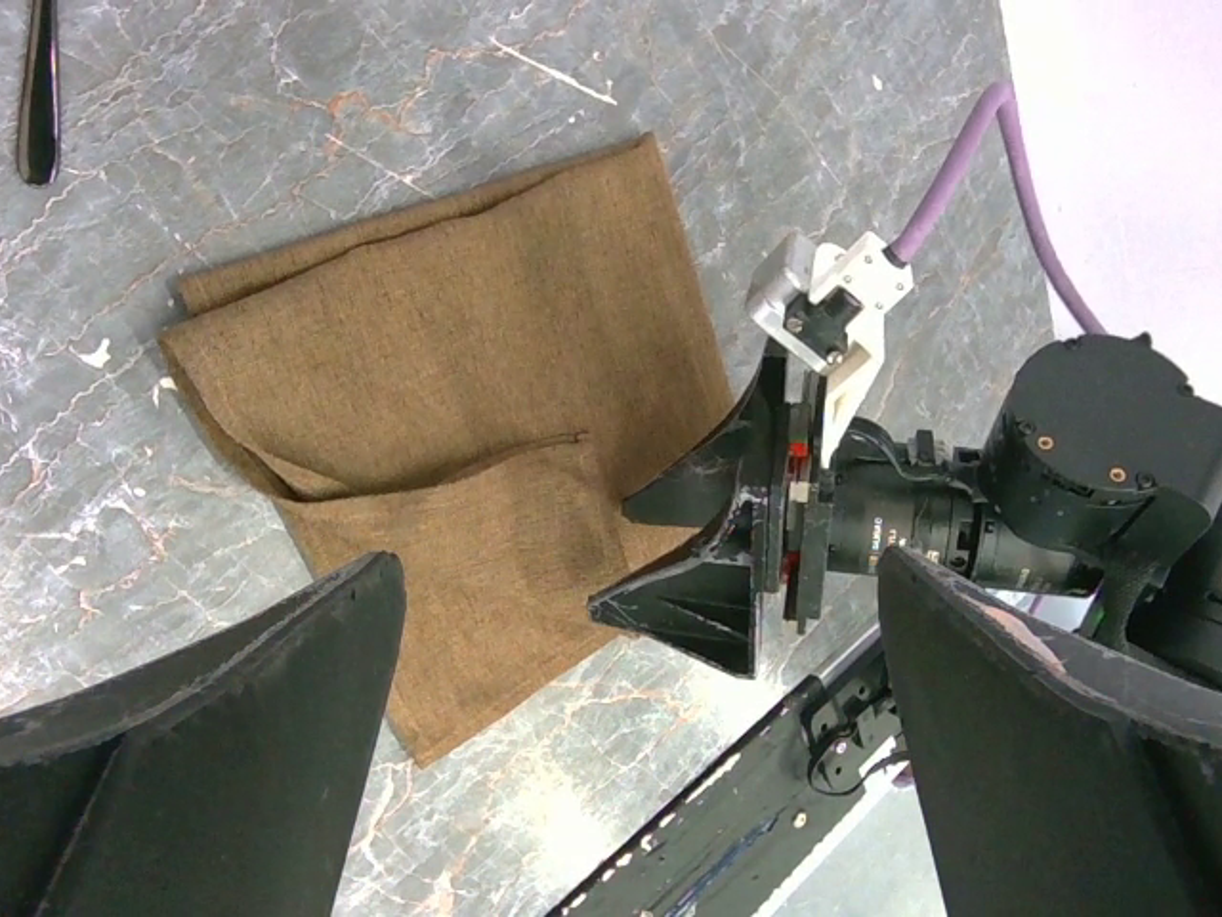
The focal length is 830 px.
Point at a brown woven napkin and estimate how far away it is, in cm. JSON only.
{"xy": [451, 367], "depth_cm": 37.3}
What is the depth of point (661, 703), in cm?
47.4
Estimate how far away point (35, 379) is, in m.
0.286
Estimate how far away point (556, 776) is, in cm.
43.8
